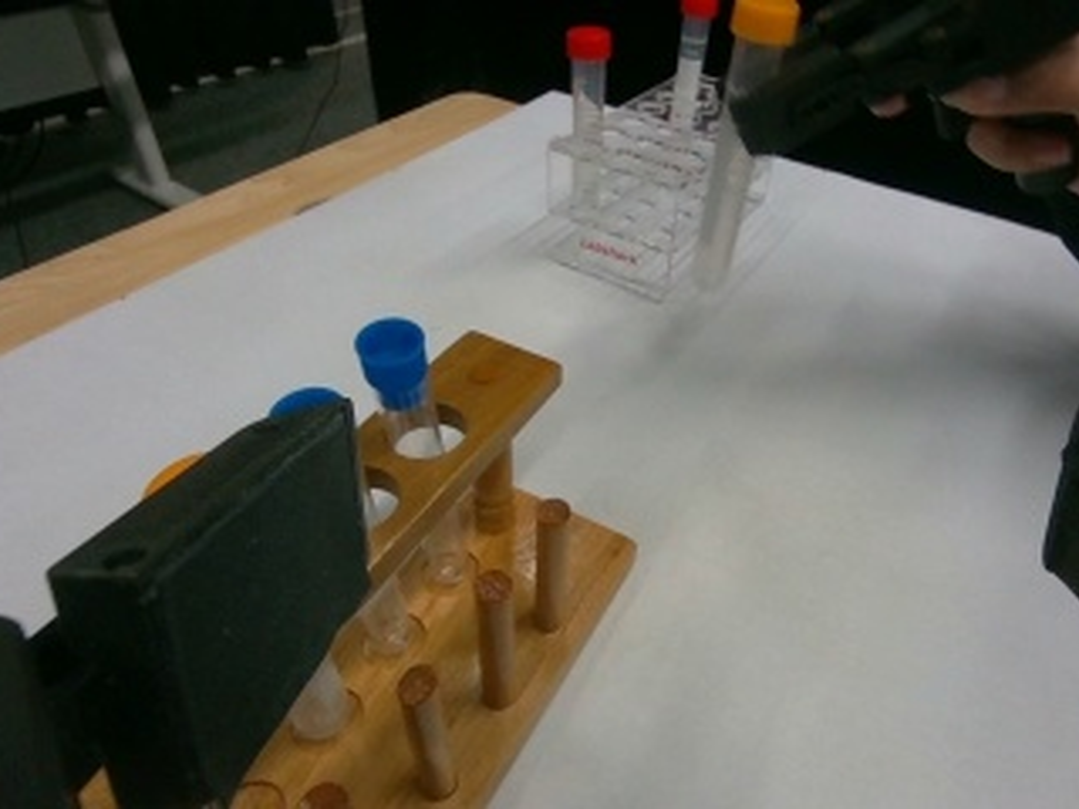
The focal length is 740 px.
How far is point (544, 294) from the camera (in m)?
0.41
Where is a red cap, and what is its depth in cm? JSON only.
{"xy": [591, 42], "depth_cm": 35.9}
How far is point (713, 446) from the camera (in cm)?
33.3
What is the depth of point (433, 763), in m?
0.18
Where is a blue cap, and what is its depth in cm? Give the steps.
Position in the image: (392, 338)
Edges: (386, 322), (398, 405)
Size in pixels = sqrt((398 - 386)**2 + (405 - 322)**2) = 84 px
Real size ~ 2.0 cm
Distance from the camera = focal length * real size / size in pixels = 740 * 2.0 / 84 = 17.6 cm
